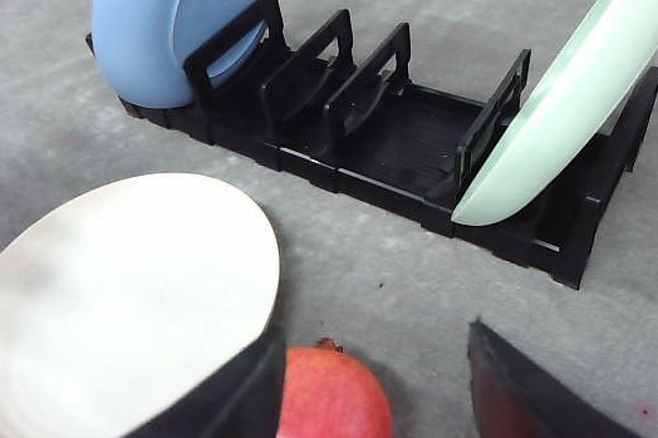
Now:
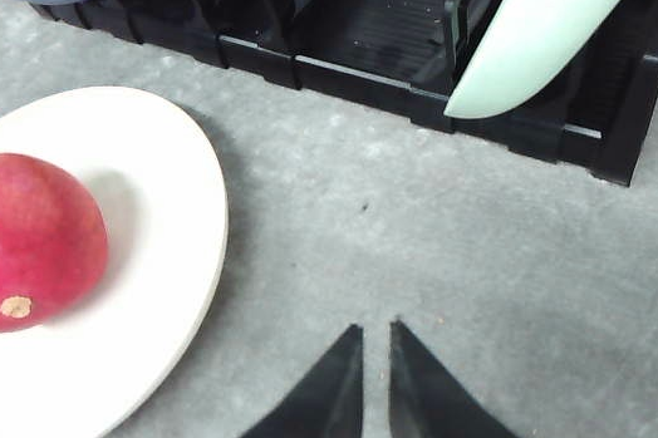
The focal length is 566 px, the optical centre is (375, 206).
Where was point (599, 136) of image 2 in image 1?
[558, 250]
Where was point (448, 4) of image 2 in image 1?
[460, 147]
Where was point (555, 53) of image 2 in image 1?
[529, 187]
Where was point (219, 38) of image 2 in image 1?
[279, 148]
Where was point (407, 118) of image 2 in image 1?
[418, 223]
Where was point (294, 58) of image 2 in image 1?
[337, 169]
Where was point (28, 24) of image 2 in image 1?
[115, 118]
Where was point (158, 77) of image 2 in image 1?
[224, 171]
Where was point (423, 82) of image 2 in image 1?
[434, 197]
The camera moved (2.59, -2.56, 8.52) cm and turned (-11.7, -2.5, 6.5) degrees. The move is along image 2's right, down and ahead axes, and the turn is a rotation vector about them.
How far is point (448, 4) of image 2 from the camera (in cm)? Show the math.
In image 1: (460, 147)
Lens distortion: small
Corrected for the turn = (460, 147) rotated by (11.7, 2.5, -6.5) degrees = (476, 14)
Disparity in x = 476 - 448 = 28 px
Pixels from centre = 476 - 375 = 101 px
Depth = (focal length * move right - pixels from centre * move ahead) / disparity = (566 * 2.59 - 101 * 8.52) / 28 = (1465.94 - 860.52) / 28 = 605.42 / 28 = 21.6 cm
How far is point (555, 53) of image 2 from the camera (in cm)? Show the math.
In image 1: (529, 187)
Lens distortion: small
Corrected for the turn = (529, 187) rotated by (11.7, 2.5, -6.5) degrees = (551, 48)
Disparity in y = 48 - 53 = -5 px, too small to triangulate
Depth by eye ~ 16.5 cm
